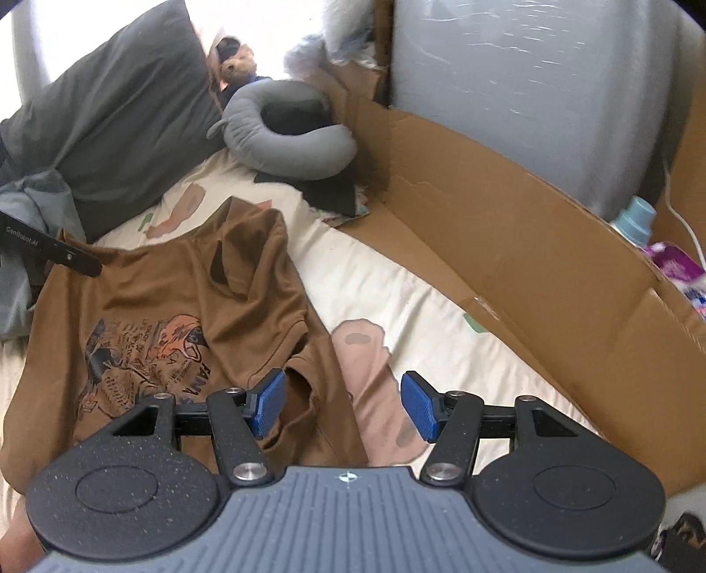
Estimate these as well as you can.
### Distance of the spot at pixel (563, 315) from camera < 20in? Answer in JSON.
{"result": true}

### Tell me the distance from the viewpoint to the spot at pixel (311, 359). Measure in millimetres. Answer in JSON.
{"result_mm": 371}

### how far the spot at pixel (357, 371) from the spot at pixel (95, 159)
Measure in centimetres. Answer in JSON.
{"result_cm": 66.6}

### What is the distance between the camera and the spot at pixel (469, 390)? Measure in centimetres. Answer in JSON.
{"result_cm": 37.6}

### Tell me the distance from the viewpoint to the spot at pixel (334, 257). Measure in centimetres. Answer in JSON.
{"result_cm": 52.6}

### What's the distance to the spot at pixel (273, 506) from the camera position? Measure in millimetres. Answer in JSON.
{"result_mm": 46}

